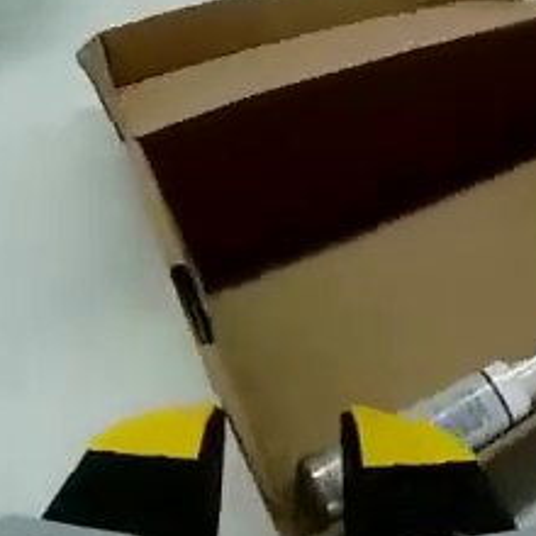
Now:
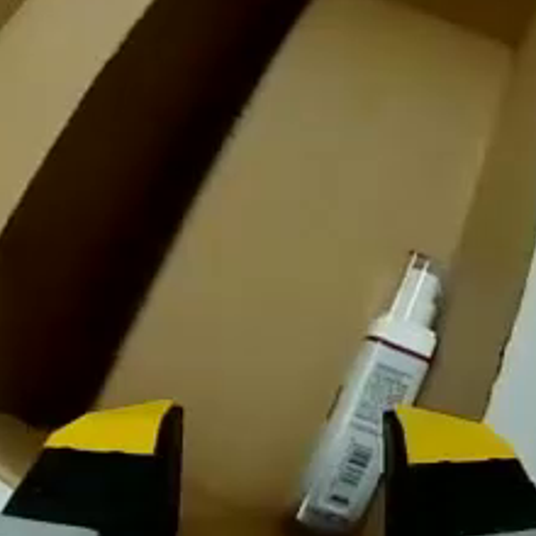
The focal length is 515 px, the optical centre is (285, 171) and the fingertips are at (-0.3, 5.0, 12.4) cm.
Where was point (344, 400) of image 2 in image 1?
[427, 406]
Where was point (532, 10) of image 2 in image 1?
out of view
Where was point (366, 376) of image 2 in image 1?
[464, 401]
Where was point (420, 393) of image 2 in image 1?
[490, 447]
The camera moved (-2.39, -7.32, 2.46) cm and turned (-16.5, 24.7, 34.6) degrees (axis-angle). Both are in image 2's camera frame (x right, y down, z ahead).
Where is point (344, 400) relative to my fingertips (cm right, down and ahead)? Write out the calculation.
Match in image 1: (427, 406)
Lens distortion: significant, but it mostly cancels in the depth
Corrected for the turn = (427, 406) rotated by (16.5, -24.7, -34.6) degrees = (264, 198)
Parallax in y = 198 - 400 = -202 px
Pixels from centre = 198 - 171 = 27 px
Depth = (focal length * move down - pixels from centre * move ahead) / parallax = (515 * (-7.32) - 27 * 2.46) / (-202) = (-3769.8 - 66.42) / (-202) = -3836.22 / (-202) = 19.0 cm
Right of the camera ~ 2.4 cm
Down from the camera ~ 9.1 cm
From the fingertips = (right, down, depth) - fingertips = (2.4, 9.1, 19.0) - (-0.3, 5.0, 12.4) = (2.7, 4.1, 6.6) cm
Between the fingers? no
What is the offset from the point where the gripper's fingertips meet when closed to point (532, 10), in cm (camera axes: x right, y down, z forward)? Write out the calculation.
Match in image 1: out of view, so can't triangulate
Depth ~ 24.9 cm
Right of the camera ~ 13.6 cm
Down from the camera ~ -8.8 cm
From the fingertips = (right, down, depth) - fingertips = (13.6, -8.8, 24.9) - (-0.3, 5.0, 12.4) = (13.9, -13.8, 12.5) cm
Between the fingers? no
